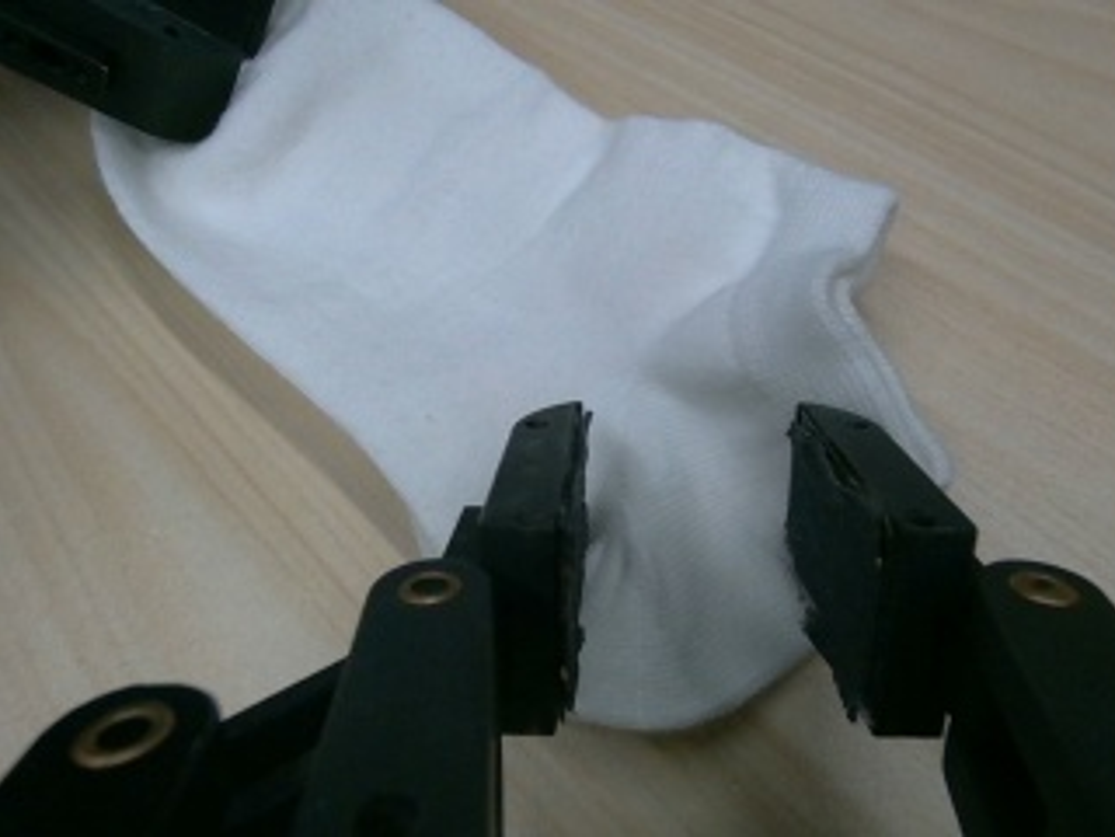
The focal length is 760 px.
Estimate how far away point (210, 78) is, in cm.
14.5
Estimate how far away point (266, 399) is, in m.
0.130
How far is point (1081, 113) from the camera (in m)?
0.151
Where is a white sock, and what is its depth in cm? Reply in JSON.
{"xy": [482, 252], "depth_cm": 13.2}
